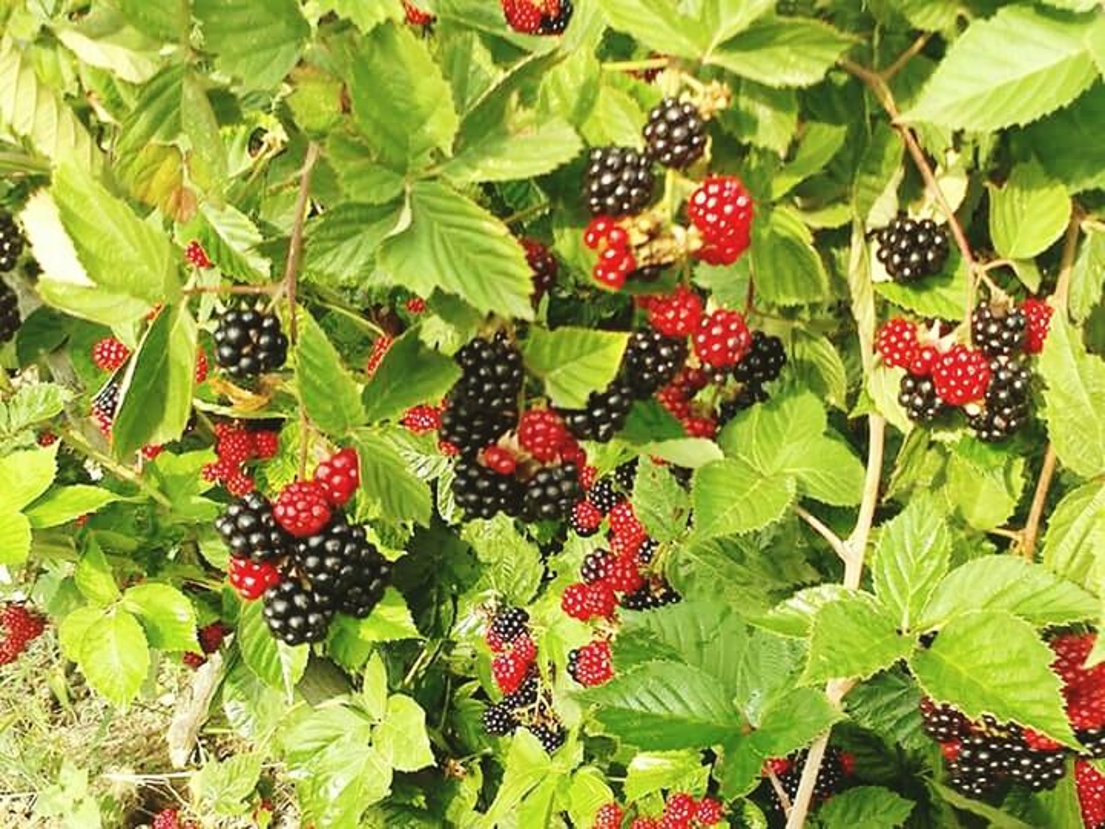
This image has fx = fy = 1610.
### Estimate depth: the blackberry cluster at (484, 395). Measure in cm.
42.5 cm

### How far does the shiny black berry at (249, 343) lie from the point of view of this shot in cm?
42.6 cm

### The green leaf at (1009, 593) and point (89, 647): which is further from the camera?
point (89, 647)

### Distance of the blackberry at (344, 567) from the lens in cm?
44.5 cm

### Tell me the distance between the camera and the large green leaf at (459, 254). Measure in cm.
39.8 cm

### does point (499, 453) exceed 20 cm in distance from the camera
yes

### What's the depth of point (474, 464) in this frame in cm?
45.0 cm

